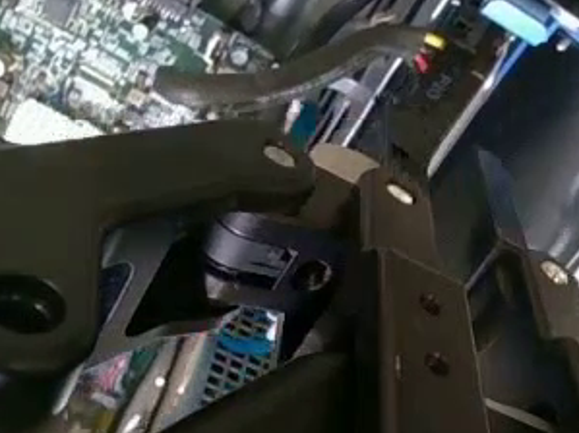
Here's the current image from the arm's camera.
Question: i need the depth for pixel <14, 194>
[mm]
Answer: About 82 mm from the camera.

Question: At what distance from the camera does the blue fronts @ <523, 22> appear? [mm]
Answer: Roughly 172 mm from the viewpoint.

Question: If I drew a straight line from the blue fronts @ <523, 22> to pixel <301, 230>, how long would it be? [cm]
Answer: 9.7 cm or so.

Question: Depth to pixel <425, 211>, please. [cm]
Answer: Maybe 11.9 cm.

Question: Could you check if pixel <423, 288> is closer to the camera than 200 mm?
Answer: Yep.

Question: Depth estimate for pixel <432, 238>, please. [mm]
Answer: Looks like 113 mm.

